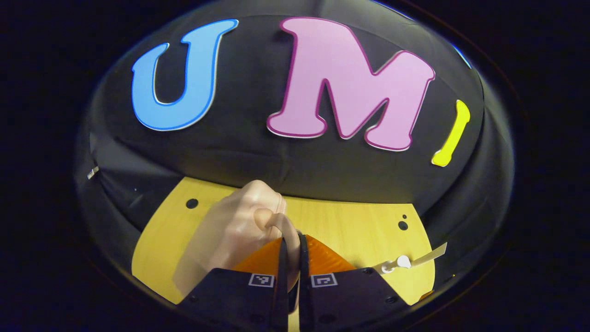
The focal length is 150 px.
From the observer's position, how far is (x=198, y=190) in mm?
474

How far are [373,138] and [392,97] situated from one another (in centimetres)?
12.0

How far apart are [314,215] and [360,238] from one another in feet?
0.607

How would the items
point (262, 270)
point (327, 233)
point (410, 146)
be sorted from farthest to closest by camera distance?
1. point (327, 233)
2. point (410, 146)
3. point (262, 270)

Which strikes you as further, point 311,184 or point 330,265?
point 311,184

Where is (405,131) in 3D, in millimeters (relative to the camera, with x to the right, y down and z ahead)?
(274, -104, 276)

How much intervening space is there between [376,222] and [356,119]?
421 millimetres

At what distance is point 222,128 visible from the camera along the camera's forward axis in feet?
0.978

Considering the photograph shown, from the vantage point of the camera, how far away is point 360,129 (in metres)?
0.288

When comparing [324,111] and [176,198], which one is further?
[176,198]

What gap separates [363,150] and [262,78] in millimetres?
285

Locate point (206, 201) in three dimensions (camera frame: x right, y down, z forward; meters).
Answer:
(-0.308, 0.133, 0.442)

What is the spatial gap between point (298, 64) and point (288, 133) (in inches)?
6.36

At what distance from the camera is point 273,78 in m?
0.223

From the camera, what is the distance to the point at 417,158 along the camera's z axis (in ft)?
1.101

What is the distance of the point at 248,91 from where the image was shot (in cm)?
24.2

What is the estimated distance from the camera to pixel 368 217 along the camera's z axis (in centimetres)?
46.5

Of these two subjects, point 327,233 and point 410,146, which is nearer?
point 410,146

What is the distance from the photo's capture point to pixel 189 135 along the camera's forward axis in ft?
0.997

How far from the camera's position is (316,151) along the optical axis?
13.51 inches

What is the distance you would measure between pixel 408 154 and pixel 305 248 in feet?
1.322

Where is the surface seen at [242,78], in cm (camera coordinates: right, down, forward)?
(-10.0, -19.7, 22.1)

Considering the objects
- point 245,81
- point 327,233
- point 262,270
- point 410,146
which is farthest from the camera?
point 327,233
